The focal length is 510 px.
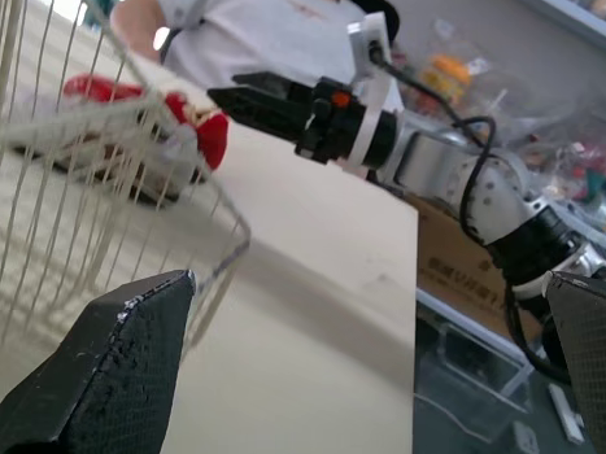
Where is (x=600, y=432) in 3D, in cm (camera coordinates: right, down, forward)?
(4.9, 3.4, 8.1)

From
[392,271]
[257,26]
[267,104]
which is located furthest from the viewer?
[257,26]

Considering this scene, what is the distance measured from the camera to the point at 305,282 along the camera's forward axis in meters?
0.448

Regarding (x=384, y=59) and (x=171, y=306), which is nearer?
(x=171, y=306)

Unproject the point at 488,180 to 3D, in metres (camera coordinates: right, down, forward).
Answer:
(0.142, -0.035, 0.386)

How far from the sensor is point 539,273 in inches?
15.17

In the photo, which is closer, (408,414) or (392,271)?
(408,414)

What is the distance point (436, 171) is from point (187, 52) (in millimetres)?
851

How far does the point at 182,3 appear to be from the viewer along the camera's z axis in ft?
3.647

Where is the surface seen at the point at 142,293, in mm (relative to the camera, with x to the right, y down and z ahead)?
(-25, 10, 80)

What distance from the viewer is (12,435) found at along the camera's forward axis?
0.056m

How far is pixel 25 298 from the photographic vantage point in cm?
28.6

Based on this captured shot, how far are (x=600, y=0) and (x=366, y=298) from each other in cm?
127.3

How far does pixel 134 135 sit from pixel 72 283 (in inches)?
3.94

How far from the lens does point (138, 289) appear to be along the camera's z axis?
83 mm

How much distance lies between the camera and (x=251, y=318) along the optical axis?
1.225 ft

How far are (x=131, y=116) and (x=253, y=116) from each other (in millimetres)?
175

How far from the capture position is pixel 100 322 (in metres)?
0.072

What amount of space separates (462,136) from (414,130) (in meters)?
0.043

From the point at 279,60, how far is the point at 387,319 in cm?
75.5

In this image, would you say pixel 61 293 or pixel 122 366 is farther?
pixel 61 293

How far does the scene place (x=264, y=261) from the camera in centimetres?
44.6

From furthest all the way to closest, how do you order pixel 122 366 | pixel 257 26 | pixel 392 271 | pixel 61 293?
pixel 257 26 → pixel 392 271 → pixel 61 293 → pixel 122 366
